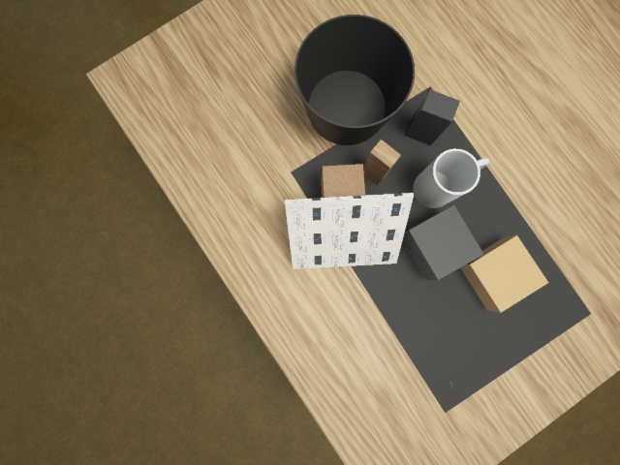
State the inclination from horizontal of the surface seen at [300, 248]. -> ~57 deg.
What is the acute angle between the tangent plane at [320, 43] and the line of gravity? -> ~8 deg.
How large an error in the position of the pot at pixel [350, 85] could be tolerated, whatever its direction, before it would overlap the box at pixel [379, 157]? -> ~2.0 cm.
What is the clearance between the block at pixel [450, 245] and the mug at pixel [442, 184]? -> ~0.8 cm.
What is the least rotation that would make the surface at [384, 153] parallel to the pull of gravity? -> ~89 deg.
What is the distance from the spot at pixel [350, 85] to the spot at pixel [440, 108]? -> ~17.6 cm.
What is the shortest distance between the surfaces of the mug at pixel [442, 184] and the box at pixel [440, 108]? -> ~4.2 cm.
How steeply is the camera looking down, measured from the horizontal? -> ~83 deg.
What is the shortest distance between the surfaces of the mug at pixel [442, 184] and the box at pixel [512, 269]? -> ~9.7 cm.
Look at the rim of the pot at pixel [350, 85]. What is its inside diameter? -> ~16.6 cm.
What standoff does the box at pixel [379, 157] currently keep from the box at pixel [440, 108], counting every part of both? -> ~7.4 cm.
